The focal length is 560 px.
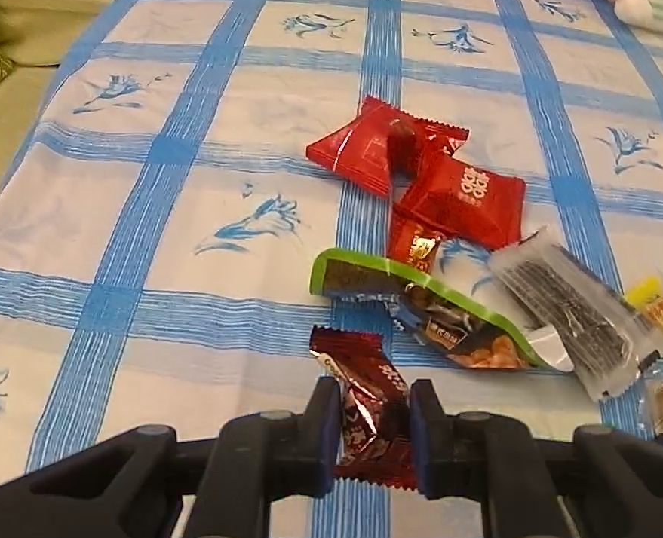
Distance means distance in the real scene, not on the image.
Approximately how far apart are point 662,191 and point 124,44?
39.7 cm

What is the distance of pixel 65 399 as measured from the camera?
213 millimetres

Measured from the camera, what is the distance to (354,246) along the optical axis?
0.274 m

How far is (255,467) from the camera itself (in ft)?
0.274

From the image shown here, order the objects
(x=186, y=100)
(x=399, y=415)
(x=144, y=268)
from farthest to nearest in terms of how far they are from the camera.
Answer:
1. (x=186, y=100)
2. (x=144, y=268)
3. (x=399, y=415)

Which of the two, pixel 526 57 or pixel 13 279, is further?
pixel 526 57

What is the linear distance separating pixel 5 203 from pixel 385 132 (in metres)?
0.212

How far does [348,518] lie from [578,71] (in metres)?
0.368

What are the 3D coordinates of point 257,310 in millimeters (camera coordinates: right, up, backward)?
(-33, -18, -247)

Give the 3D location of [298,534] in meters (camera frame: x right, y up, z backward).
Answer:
(-0.013, -0.095, -0.186)

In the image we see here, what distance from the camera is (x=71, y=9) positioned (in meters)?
0.902

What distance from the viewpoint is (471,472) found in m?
0.094

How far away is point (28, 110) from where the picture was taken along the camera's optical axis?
89.9 cm

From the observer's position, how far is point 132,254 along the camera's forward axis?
10.41 inches

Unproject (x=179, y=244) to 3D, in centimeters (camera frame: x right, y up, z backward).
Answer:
(-7.5, 1.2, -26.9)

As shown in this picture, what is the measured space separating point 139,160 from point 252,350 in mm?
142

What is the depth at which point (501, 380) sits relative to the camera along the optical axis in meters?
0.229

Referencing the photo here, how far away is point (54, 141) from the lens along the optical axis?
308 mm

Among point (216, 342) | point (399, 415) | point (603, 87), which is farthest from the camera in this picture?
point (603, 87)

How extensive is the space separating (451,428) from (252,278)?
0.167 m

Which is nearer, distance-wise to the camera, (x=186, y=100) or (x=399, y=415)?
(x=399, y=415)

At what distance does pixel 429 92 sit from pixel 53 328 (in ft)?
0.890

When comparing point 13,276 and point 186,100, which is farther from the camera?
point 186,100
